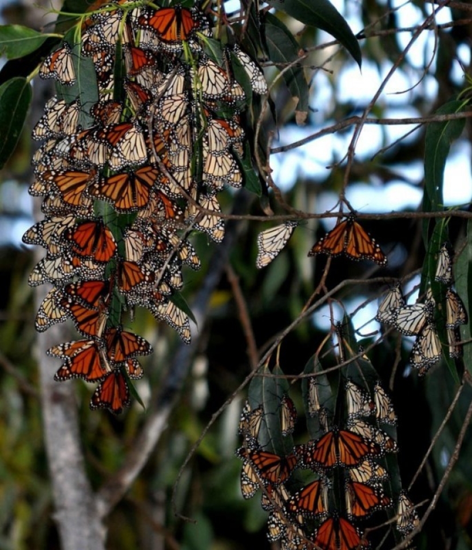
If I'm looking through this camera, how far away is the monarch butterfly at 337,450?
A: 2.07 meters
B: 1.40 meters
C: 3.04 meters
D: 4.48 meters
B: 1.40 meters
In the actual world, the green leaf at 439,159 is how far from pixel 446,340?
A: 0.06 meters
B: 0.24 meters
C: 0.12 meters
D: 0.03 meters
B: 0.24 meters
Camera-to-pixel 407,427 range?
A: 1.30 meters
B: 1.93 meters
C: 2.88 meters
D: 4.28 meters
B: 1.93 meters
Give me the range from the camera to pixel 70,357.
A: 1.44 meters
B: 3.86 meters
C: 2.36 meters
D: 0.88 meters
A: 1.44 meters
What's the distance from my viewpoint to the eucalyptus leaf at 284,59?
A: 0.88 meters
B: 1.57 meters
B: 1.57 meters
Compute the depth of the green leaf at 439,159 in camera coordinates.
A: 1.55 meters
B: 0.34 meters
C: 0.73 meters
A: 1.55 meters
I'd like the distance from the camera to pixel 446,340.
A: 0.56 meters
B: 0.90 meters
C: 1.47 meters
C: 1.47 meters
